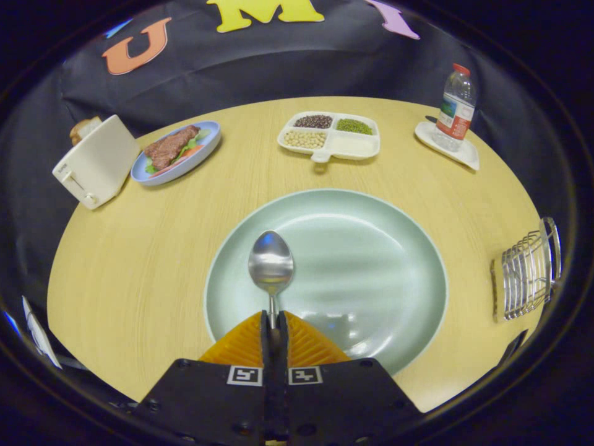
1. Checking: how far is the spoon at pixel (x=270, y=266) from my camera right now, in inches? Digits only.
6.4
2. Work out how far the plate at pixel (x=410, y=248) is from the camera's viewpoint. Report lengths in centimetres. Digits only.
16.7
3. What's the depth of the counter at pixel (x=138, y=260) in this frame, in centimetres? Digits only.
19.0
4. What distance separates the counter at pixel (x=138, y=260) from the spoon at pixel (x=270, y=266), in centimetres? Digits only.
18.1
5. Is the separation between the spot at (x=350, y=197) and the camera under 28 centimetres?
Yes.
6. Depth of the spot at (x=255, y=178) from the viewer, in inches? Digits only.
10.3
